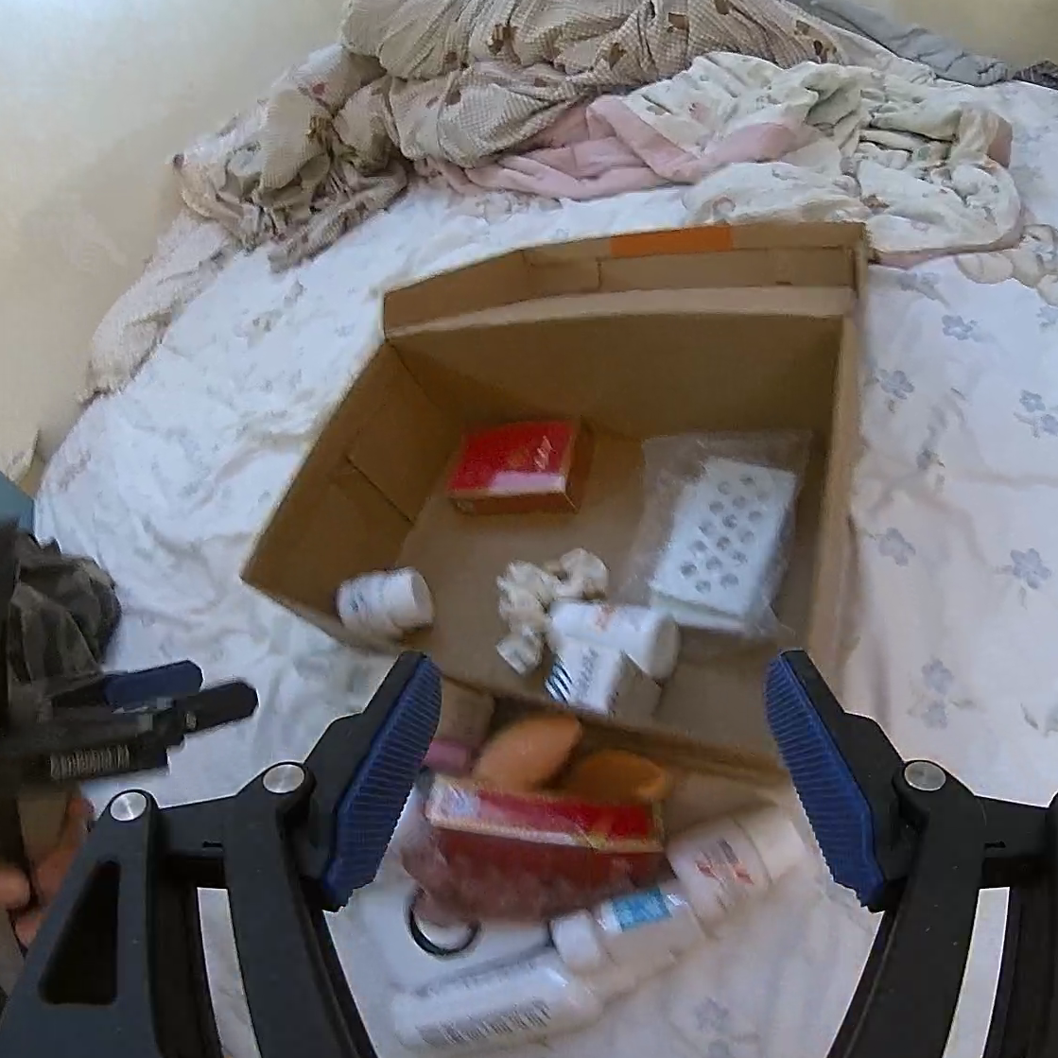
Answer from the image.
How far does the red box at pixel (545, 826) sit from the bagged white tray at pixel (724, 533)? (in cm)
Roughly 16.3 cm in a straight line.
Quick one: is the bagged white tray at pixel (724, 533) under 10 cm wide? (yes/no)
Yes
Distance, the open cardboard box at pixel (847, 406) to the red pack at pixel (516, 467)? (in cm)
Just about 20.4 cm.
